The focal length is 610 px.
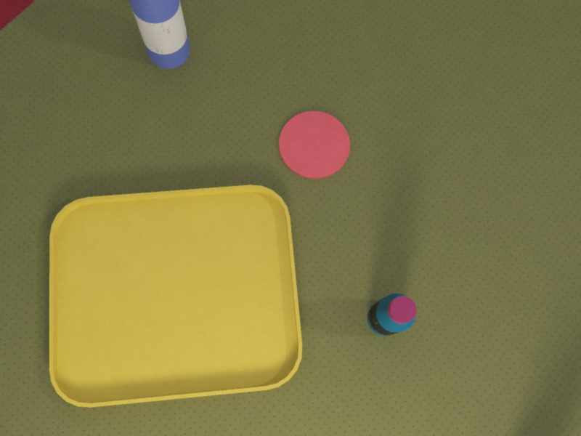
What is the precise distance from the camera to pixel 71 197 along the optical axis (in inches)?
32.08

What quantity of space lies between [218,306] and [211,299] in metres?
0.013

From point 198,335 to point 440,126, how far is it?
440 millimetres

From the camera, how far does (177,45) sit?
82.1cm

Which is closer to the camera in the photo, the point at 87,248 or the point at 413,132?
the point at 87,248

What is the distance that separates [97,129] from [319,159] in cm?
30.9

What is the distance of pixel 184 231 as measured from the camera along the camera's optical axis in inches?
31.78

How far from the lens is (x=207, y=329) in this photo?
0.777 m

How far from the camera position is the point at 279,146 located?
0.842m

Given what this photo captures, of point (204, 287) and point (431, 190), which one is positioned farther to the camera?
point (431, 190)

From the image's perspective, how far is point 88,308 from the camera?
2.548 ft

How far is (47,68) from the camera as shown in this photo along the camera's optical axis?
859 millimetres

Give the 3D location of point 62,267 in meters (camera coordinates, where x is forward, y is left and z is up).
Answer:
(0.788, 0.294, -0.064)

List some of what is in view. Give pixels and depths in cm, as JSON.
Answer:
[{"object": "coaster", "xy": [314, 144], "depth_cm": 84.5}, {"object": "tray", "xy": [172, 296], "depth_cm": 78.5}, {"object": "bottle", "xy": [391, 315], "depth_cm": 68.4}]

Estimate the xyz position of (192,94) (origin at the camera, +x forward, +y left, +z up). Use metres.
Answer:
(0.860, 0.138, 0.173)

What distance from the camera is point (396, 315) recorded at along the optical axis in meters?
0.684

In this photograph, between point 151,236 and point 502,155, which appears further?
point 502,155

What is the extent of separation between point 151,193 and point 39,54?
270 millimetres
